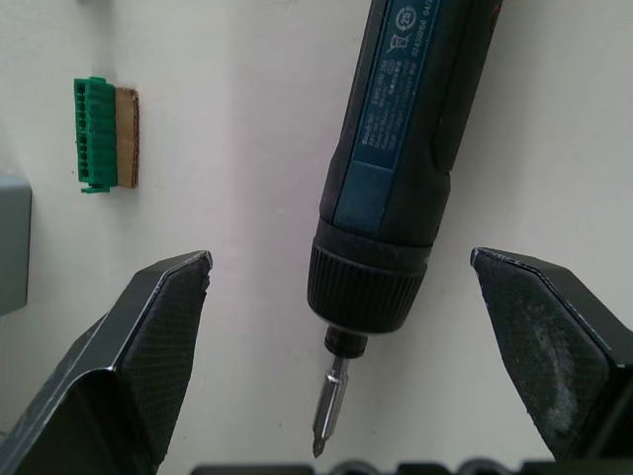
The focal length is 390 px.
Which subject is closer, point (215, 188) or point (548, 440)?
point (548, 440)

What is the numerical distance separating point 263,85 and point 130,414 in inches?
4.83

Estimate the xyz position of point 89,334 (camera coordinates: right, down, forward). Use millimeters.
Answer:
(-38, 17, 63)

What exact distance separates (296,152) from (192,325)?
84 mm

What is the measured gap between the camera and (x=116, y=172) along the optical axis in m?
0.185

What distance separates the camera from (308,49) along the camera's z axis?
0.458ft

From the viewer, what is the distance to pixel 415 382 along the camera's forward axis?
14.7 centimetres

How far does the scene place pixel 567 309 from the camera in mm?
68

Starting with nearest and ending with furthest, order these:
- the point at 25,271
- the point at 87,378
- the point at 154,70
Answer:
the point at 87,378
the point at 154,70
the point at 25,271

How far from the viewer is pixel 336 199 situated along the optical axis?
120mm

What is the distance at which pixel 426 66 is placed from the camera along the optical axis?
10.3 centimetres

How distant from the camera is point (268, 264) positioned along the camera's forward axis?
164mm

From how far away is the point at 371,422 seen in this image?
160mm

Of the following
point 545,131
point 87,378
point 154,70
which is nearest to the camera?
point 87,378

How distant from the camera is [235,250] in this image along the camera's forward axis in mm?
168

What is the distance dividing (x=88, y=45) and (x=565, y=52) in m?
0.187

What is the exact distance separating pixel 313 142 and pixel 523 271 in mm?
91

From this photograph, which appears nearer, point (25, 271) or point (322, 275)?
point (322, 275)

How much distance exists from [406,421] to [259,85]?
145mm

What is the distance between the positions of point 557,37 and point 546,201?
0.164 feet

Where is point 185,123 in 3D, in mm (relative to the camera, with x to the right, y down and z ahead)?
(-55, -47, 162)

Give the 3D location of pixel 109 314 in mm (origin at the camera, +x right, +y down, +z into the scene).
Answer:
(-36, 14, 67)

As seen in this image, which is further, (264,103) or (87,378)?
(264,103)
